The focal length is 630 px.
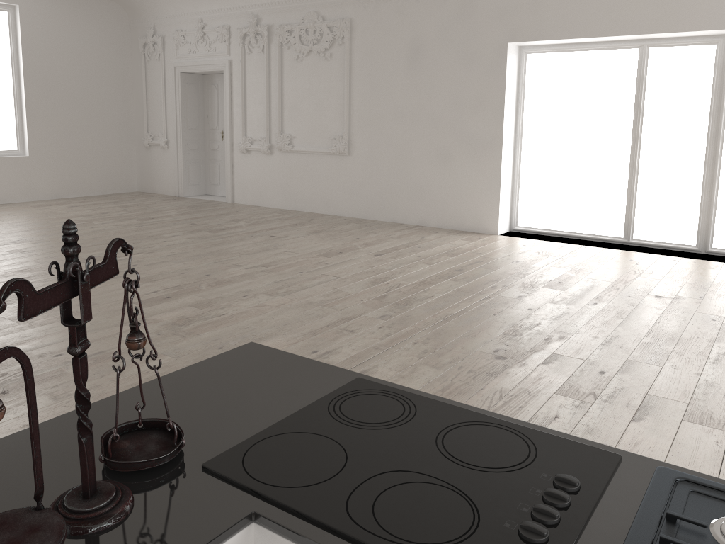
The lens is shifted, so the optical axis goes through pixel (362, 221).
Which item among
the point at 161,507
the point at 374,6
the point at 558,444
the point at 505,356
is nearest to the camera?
the point at 161,507

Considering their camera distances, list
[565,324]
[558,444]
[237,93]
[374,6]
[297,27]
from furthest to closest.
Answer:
[237,93] > [297,27] > [374,6] > [565,324] > [558,444]

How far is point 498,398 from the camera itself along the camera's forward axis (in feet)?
11.5

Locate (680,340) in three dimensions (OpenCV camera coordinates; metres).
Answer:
(2.30, 0.86, 4.53)

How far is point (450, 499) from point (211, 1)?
11.5 metres

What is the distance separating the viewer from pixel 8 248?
7.32 meters

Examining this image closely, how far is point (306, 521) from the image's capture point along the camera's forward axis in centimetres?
101

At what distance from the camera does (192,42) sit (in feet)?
38.6

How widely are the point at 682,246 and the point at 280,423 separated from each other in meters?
7.68

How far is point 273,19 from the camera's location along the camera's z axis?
10564 mm

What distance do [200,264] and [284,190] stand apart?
4363mm

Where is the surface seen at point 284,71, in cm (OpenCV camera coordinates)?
(-131, -254, 1056)

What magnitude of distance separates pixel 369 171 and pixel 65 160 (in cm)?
614

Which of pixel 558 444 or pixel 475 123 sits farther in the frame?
pixel 475 123

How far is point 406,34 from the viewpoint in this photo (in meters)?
9.15

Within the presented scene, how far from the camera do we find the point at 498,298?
218 inches

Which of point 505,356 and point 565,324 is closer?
point 505,356

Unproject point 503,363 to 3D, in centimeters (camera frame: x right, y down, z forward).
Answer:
(91, 91, 404)

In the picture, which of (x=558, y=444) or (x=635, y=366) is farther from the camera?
(x=635, y=366)

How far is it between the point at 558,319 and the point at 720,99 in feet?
13.8

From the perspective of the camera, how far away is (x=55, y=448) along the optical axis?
3.99 feet

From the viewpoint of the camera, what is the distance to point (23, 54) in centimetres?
1107

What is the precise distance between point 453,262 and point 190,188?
7.25 m
